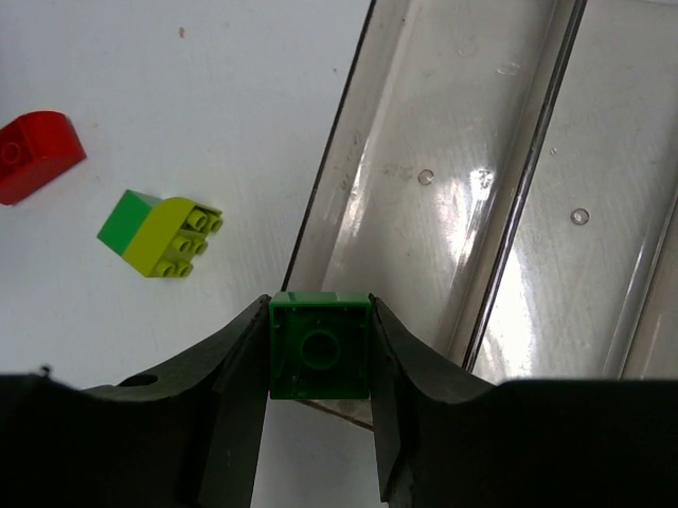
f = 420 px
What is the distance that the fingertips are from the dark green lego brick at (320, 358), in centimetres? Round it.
The gap is 2 centimetres.
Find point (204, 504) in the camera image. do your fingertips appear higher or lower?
The fingertips are higher in the camera image.
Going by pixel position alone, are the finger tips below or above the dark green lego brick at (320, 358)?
In the frame, the finger tips are above the dark green lego brick at (320, 358).
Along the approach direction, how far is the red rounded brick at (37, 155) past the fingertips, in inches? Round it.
Roughly 5 inches ahead of the tips.
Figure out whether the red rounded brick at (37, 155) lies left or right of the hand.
I'm going with left.
